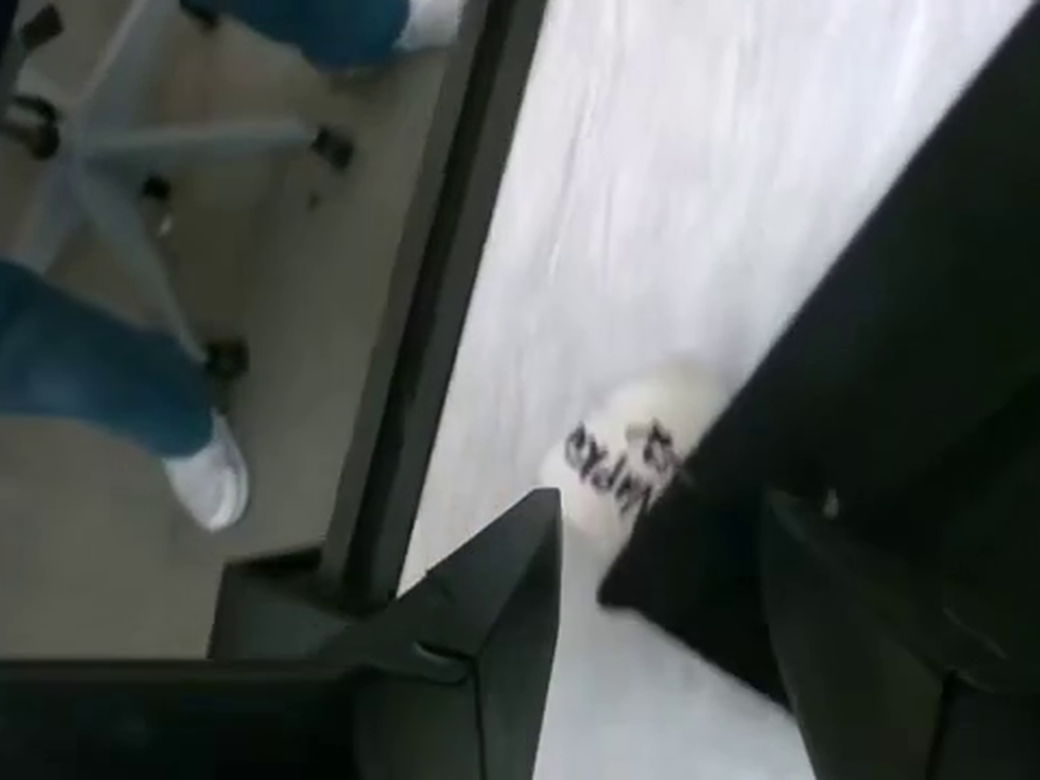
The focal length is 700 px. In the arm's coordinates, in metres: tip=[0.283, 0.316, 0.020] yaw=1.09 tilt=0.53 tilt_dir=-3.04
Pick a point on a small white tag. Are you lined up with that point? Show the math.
Small white tag: at (625, 460)
Going straight down, the gripper lands at: (677, 508)
Offset right in the picture ~ -0.010 m
Offset up in the picture ~ 0.007 m
Picture right, in the arm's axes = (cos(yaw), sin(yaw)) = (cos(1.09), sin(1.09)) = (0.462, 0.887)
Picture up, in the arm's axes = (-sin(yaw), cos(yaw)) = (-0.887, 0.462)
Move = offset right * picture right + offset up * picture up = -0.010 * (0.462, 0.887) + 0.007 * (-0.887, 0.462) = (-0.011, -0.006) m
Goal = tip + move = (0.283, 0.316) + (-0.011, -0.006) = (0.272, 0.310) m
Length of the move = sqrt((-0.011)**2 + (-0.006)**2) = 0.013 m
Lined up (within 0.02 m)? 0.013 < 0.02, so yes
